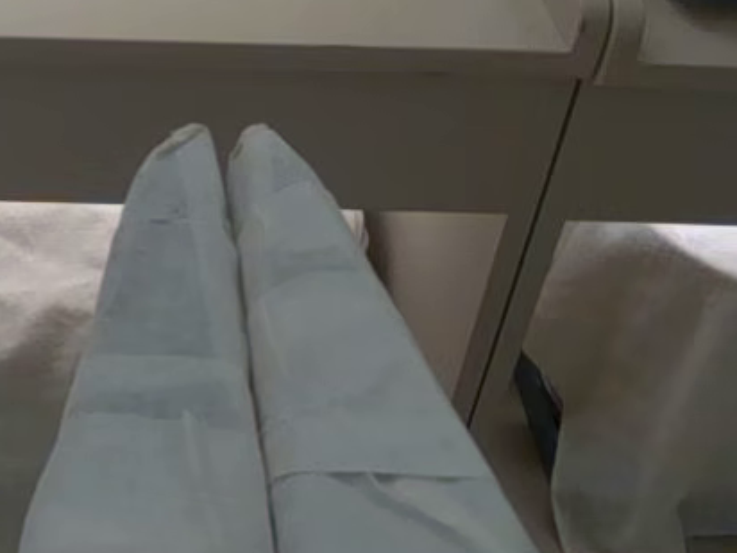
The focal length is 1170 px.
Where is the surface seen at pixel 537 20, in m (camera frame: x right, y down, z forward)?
(0.079, -0.127, 0.598)

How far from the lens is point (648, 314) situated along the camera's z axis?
944 millimetres

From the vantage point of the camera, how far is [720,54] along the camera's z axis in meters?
0.604

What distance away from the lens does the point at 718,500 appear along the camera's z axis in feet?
3.246

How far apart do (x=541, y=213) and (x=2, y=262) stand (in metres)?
0.411

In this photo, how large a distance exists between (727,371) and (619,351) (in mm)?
84

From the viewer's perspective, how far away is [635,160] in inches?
25.05

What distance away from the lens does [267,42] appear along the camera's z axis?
0.549 metres

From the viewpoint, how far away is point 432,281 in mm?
789

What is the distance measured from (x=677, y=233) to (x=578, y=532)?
26.3 centimetres

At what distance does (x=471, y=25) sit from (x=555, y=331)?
446 millimetres

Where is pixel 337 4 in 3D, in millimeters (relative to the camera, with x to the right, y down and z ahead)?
(-18, -136, 585)

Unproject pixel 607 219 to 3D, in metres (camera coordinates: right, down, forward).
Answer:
(0.124, -0.032, 0.668)

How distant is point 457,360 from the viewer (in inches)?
29.14

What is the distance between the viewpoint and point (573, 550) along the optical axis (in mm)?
989

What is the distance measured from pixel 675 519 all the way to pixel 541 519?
100mm

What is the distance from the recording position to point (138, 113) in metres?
0.560
